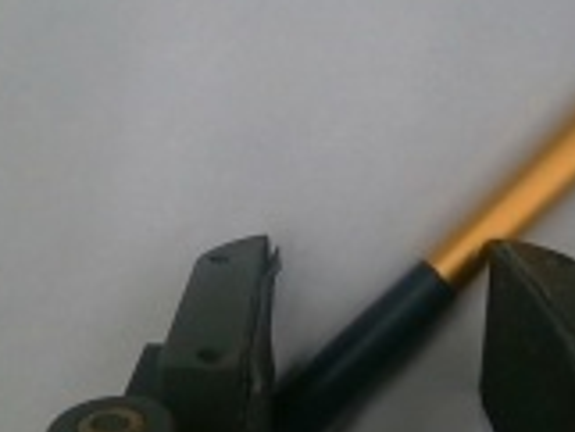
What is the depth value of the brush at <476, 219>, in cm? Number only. 11.8
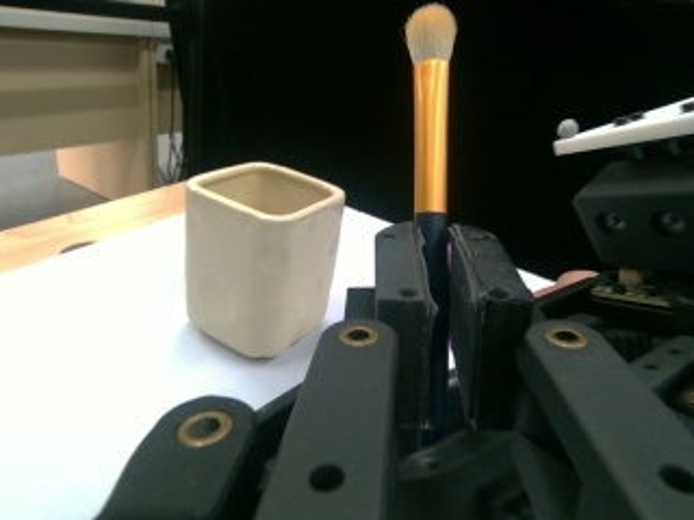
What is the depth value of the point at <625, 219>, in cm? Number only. 15.9
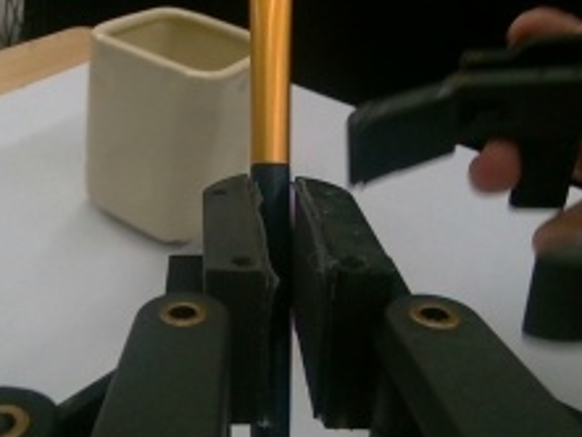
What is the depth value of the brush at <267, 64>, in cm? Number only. 10.4
